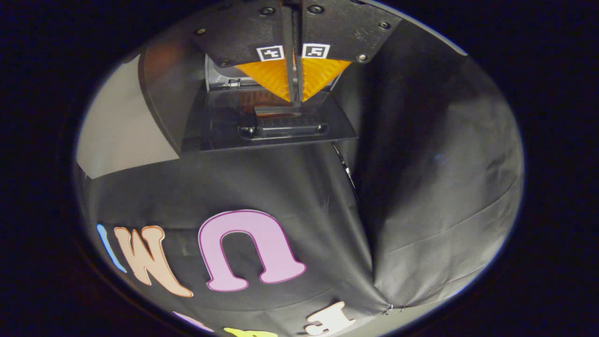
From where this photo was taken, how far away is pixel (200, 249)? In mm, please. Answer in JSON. {"result_mm": 311}
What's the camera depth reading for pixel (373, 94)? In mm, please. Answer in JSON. {"result_mm": 420}
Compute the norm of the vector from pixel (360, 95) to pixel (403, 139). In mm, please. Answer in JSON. {"result_mm": 247}
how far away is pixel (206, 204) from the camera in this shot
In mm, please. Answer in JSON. {"result_mm": 400}
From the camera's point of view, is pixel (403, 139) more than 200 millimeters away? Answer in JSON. {"result": true}
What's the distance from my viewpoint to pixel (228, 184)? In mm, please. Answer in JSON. {"result_mm": 460}
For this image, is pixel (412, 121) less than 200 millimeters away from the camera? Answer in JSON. {"result": false}
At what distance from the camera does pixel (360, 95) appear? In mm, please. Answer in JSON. {"result_mm": 468}
